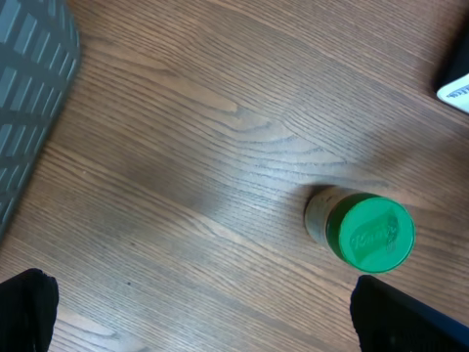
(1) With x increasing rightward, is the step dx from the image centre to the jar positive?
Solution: Yes.
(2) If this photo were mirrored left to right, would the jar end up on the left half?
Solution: Yes.
